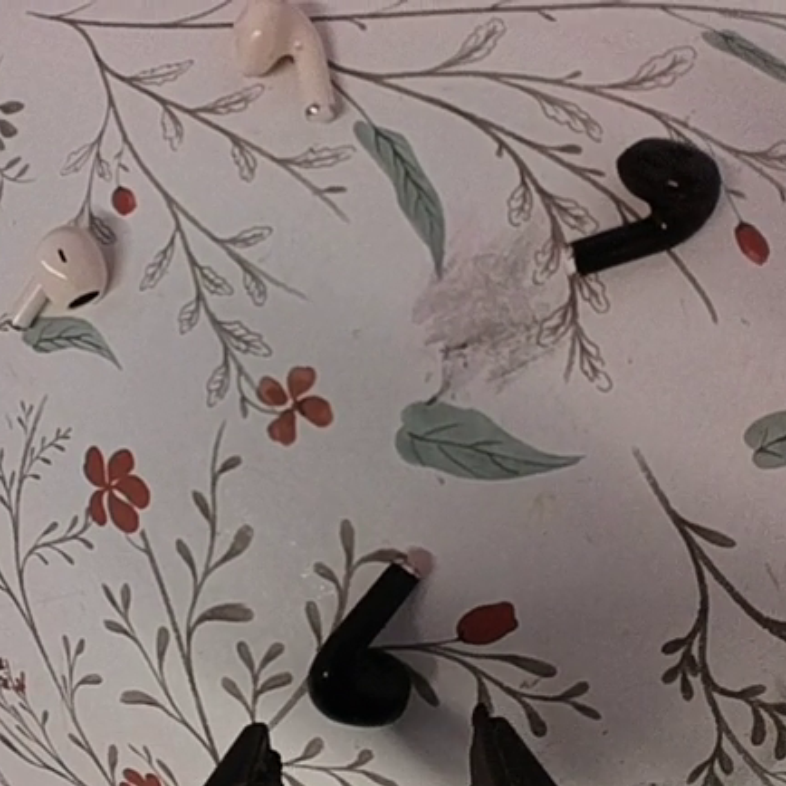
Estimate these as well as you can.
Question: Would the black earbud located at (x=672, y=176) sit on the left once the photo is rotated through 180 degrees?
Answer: Yes.

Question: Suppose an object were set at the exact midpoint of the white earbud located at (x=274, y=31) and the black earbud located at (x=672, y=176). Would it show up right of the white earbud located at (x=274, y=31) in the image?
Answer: Yes.

